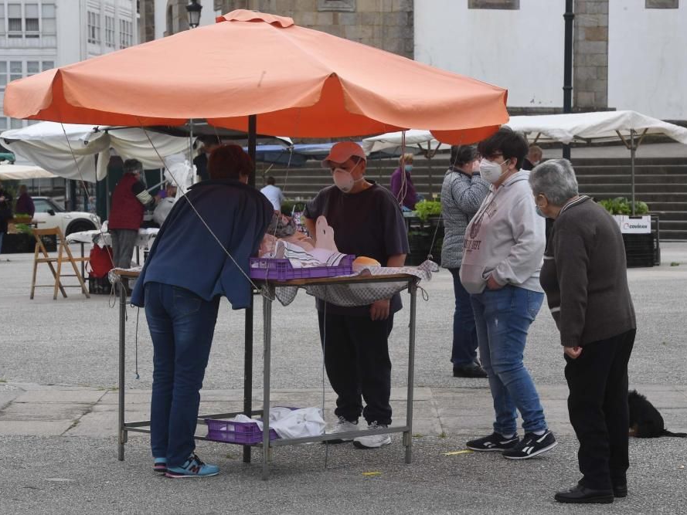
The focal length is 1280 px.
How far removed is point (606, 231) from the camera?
5.81 m

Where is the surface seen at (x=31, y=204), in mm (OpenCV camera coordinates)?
(-8003, -1347, 32764)

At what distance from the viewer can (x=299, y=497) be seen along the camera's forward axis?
19.6 feet

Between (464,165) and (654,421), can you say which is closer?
(654,421)

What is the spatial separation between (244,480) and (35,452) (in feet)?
4.58

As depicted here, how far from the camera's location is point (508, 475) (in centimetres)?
648

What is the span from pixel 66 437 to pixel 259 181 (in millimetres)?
27255

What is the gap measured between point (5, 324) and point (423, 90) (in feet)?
27.4

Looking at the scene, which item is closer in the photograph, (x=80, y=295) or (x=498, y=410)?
(x=498, y=410)

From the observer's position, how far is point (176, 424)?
20.8 feet

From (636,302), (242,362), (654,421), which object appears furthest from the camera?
(636,302)

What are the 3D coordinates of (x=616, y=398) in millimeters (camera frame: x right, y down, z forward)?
(1261, 650, 5913)

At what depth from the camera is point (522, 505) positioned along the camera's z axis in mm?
5826

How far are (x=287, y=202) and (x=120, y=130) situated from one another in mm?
15922

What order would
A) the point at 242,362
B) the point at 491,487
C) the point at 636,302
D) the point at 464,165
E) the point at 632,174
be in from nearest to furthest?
the point at 491,487, the point at 464,165, the point at 242,362, the point at 636,302, the point at 632,174

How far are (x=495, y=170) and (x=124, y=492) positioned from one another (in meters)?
2.52

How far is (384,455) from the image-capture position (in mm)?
7040

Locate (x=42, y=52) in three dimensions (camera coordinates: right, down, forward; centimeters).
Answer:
(-1775, -1209, 7546)

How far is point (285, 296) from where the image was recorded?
6617 mm

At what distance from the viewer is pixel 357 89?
19.2ft

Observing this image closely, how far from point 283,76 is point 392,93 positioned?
1.82 feet

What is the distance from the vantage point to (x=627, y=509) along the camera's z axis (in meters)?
5.76

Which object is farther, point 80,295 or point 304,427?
point 80,295
